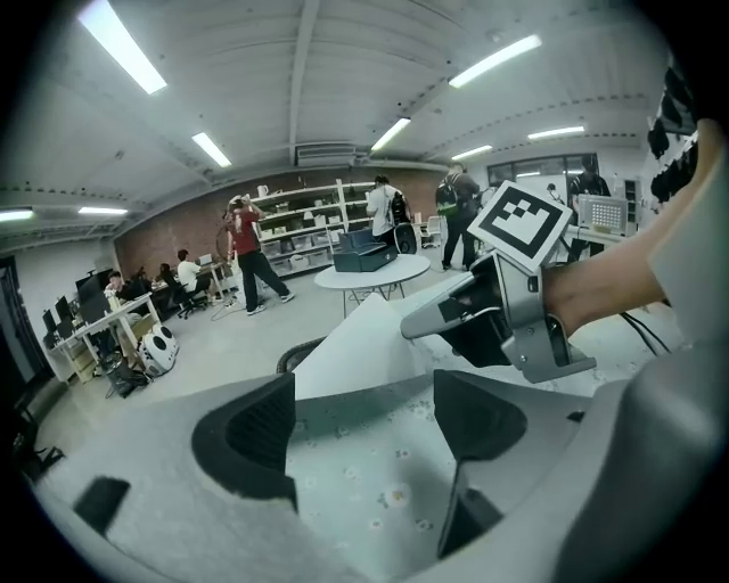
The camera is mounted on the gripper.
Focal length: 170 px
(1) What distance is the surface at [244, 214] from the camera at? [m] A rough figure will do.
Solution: about 1.8 meters
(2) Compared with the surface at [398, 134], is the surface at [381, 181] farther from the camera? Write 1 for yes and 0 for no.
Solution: 0
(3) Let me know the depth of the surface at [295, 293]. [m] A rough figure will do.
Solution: about 2.8 meters
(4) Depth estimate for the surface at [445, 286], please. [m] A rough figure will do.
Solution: about 0.4 meters
